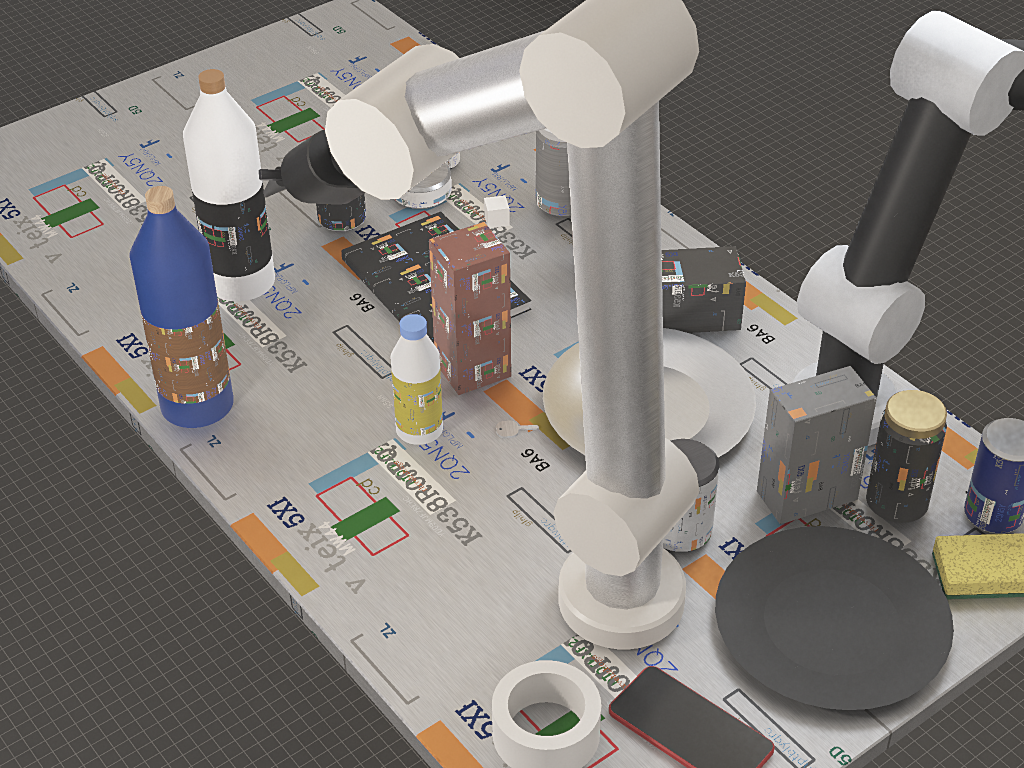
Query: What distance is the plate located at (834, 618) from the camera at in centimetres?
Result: 181 centimetres
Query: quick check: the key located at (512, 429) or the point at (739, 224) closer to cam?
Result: The key located at (512, 429)
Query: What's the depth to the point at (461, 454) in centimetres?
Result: 200 centimetres
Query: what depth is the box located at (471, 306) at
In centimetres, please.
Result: 199 centimetres
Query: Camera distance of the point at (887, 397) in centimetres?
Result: 201 centimetres
